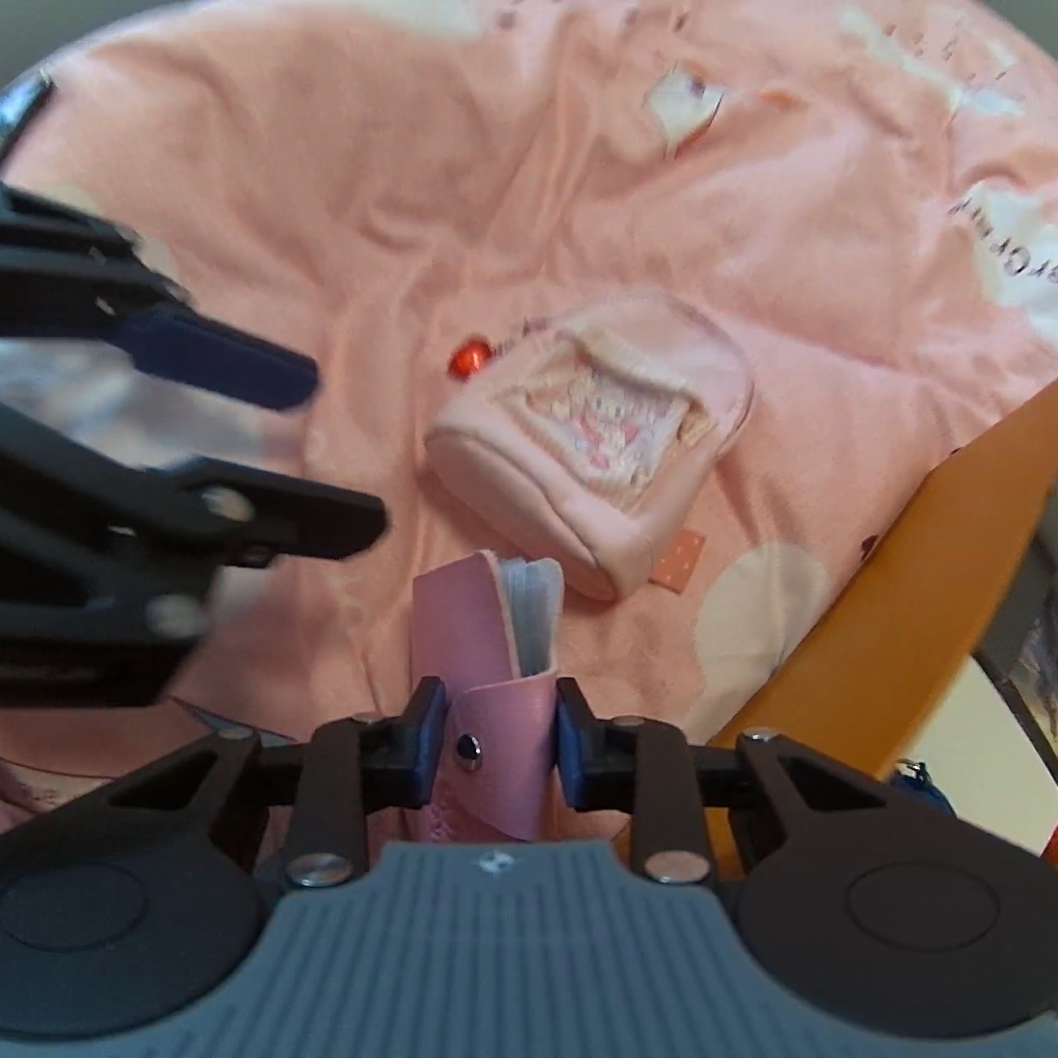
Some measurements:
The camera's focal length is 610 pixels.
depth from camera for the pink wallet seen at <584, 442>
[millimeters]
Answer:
200 millimeters.
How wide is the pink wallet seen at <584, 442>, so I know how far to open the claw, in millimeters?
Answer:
83 millimeters.
